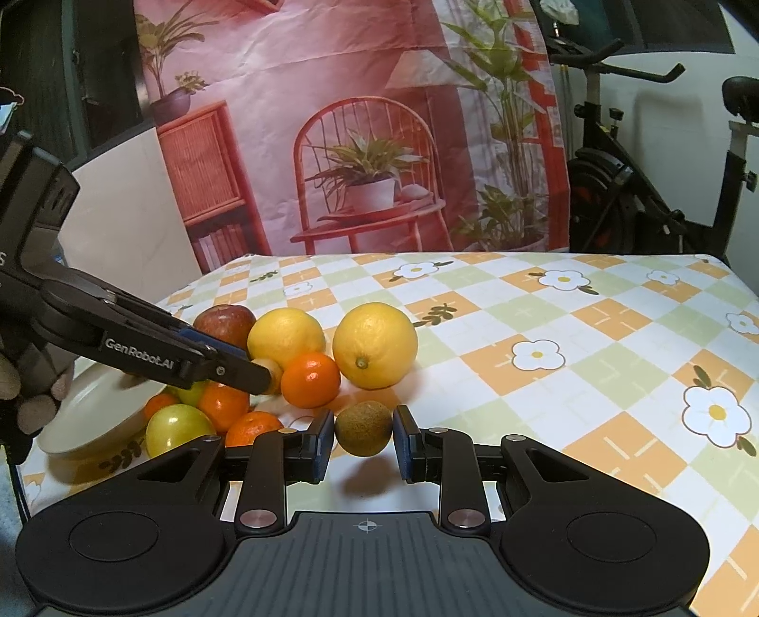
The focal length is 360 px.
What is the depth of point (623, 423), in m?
0.16
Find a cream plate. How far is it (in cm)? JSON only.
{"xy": [86, 418], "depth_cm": 27.7}
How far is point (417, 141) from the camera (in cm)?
90.6
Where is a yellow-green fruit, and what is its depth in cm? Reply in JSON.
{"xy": [178, 427], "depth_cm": 18.4}
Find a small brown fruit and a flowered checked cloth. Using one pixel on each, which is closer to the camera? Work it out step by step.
Small brown fruit: at (364, 427), depth ≈ 13.7 cm
Flowered checked cloth: at (546, 328), depth ≈ 25.9 cm
Depths: 13.7 < 25.9
Answer: small brown fruit
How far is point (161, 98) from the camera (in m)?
0.69
